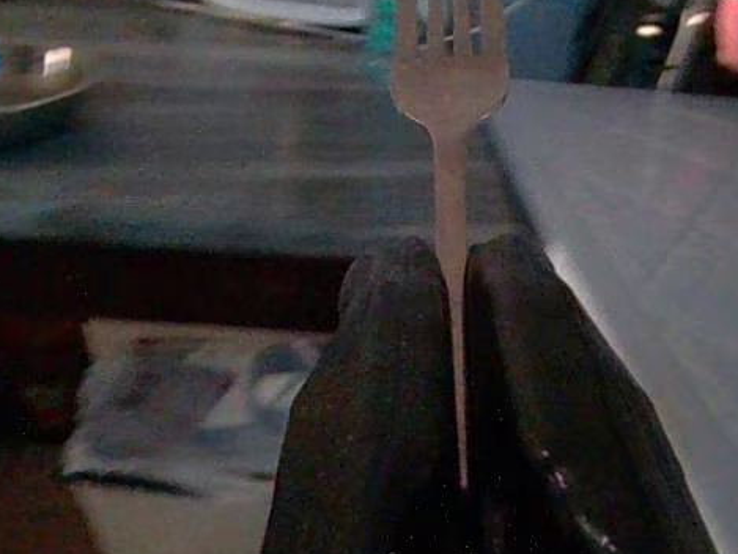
Q: Tell me the distance from the viewpoint to the metal fork near (447, 71). [cm]
A: 12.2 cm
Q: I need the depth offset of the spot at (328, 156) relative to the spot at (151, 194), please. [cm]
A: 5.7 cm
Q: Give the depth of the spot at (685, 277) relative to the camera. [cm]
A: 30.1 cm
Q: Need depth of the spot at (206, 266) from the camera. [cm]
A: 35.9 cm
Q: Which has the lower depth value, the spot at (730, 391) or the spot at (690, 208)?
A: the spot at (730, 391)
Q: dist the metal fork near (447, 71) to the spot at (290, 177), in cm?
A: 26.6 cm
Q: is the spot at (290, 177) closer than 90 cm to the camera
A: yes
Q: How far would I have to move to get from the spot at (685, 277) to the spot at (690, 208) in a straight line, in cm?
A: 9.2 cm
